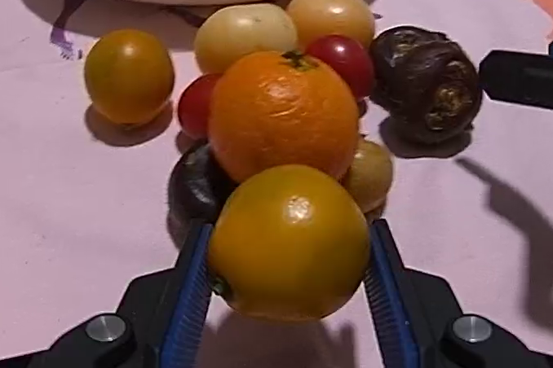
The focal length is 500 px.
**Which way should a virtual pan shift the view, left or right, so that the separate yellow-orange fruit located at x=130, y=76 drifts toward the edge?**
Right

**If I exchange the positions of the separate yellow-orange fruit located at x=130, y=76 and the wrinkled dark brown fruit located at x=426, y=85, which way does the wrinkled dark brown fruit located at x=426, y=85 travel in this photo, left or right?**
Left

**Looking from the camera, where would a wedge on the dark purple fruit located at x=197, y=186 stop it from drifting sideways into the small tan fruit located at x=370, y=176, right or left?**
Right

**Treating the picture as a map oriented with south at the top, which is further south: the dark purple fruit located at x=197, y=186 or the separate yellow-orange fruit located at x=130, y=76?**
The separate yellow-orange fruit

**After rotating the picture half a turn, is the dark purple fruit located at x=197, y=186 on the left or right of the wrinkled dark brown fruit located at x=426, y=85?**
Right

